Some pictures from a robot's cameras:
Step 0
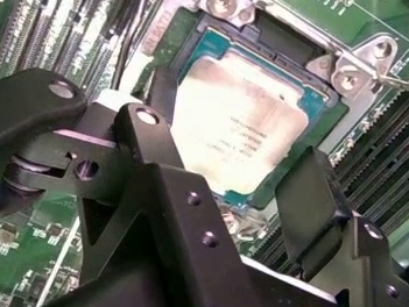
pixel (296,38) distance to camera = 6 in
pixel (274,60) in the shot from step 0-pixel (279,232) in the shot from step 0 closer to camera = Pixel (274,60) in the shot from step 0
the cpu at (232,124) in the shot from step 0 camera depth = 6 in
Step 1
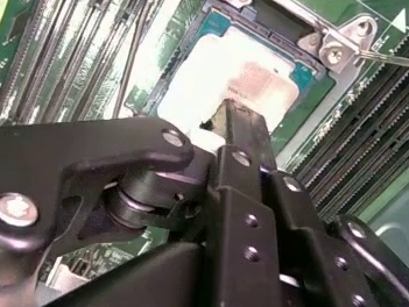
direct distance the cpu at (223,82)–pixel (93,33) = 2 in
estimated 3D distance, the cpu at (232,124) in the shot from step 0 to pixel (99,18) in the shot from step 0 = 2 in
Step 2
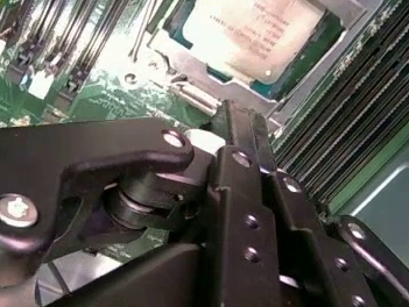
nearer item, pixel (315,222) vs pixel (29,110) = Pixel (315,222)
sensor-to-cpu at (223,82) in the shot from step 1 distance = 7 in
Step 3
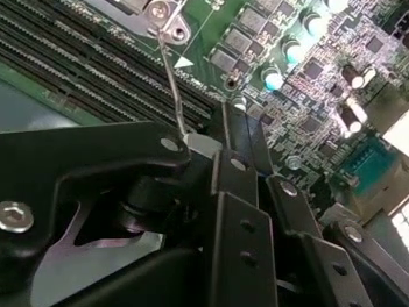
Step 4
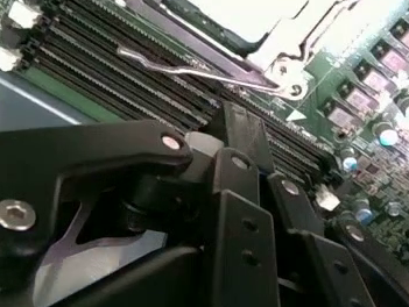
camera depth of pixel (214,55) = 8 in
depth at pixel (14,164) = 3 in
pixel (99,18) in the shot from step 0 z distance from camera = 6 in
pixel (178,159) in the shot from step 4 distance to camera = 4 in
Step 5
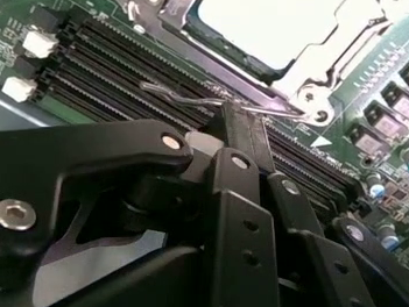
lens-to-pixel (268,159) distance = 5 in
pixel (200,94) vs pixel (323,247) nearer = Pixel (323,247)
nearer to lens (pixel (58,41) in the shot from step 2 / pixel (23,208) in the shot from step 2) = Pixel (23,208) in the shot from step 2
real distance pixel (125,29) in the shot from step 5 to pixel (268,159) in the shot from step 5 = 3 in
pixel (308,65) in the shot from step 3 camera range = 8 in
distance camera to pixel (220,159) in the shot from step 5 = 5 in
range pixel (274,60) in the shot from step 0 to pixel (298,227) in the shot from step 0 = 2 in
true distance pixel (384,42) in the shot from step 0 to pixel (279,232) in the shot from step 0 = 3 in
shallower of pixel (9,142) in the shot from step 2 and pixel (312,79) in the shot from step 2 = Pixel (9,142) in the shot from step 2
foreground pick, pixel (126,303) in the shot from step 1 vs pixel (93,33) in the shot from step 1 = Pixel (126,303) in the shot from step 1
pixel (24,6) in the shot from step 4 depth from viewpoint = 7 in
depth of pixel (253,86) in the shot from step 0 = 6 in
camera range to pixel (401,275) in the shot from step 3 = 4 in
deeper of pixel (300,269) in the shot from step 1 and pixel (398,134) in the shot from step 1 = Pixel (398,134) in the shot from step 1
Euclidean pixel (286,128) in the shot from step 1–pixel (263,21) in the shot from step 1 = 2 in
